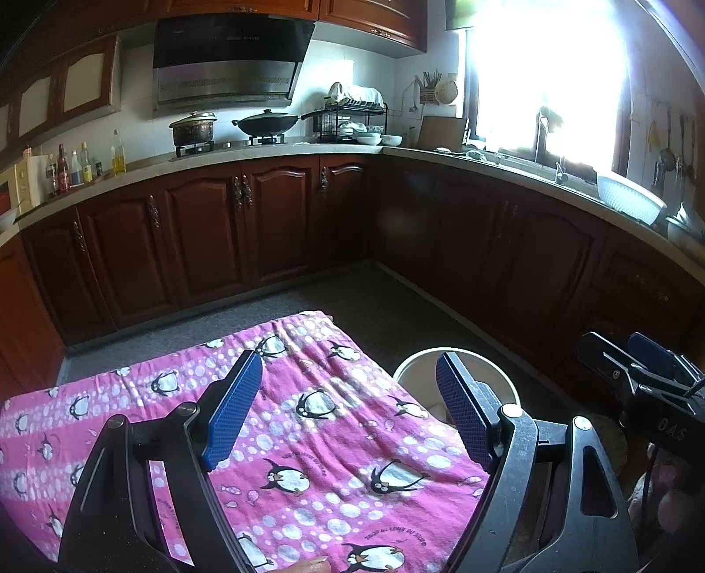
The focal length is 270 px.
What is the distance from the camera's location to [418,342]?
123.9 cm

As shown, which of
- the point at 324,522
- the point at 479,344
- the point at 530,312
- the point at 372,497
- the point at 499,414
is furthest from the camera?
the point at 479,344

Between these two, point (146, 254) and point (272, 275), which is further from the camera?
point (272, 275)

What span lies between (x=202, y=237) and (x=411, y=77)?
1936mm

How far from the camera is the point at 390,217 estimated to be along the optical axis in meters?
1.56

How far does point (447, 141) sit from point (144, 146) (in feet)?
6.42

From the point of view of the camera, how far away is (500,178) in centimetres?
90.6

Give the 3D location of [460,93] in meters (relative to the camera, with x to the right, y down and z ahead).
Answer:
(0.768, -1.345, 1.401)

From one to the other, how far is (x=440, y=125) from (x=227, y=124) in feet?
4.75

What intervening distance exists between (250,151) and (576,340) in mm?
1611

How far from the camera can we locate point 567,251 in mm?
772

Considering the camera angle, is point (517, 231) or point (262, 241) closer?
point (517, 231)

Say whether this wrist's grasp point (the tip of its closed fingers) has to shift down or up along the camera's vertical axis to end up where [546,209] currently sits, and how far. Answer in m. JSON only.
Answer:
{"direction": "up", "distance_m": 0.333}

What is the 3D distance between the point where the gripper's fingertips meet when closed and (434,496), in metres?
0.21

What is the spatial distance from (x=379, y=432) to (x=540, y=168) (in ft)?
5.26

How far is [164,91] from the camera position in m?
0.96

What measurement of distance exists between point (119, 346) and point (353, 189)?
5.100 feet

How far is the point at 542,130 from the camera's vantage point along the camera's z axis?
108.0 centimetres

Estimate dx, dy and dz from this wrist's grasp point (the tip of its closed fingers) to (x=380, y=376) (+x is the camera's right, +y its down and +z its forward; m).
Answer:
(0.047, 0.097, 0.264)

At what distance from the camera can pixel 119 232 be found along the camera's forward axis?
0.86 m

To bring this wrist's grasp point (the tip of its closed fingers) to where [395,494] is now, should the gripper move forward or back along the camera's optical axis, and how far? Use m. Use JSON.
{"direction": "forward", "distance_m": 0.093}

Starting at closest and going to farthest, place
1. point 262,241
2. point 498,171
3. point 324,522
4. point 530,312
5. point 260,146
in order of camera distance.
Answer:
1. point 324,522
2. point 498,171
3. point 530,312
4. point 260,146
5. point 262,241

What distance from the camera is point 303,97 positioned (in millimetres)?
1522

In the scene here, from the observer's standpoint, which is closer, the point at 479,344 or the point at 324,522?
the point at 324,522

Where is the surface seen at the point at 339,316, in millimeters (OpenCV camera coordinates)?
(-47, 138, 1389)

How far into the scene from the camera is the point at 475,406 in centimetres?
7.8

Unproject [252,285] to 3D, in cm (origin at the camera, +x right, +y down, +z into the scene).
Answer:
(-52.1, -1.8, 141.1)
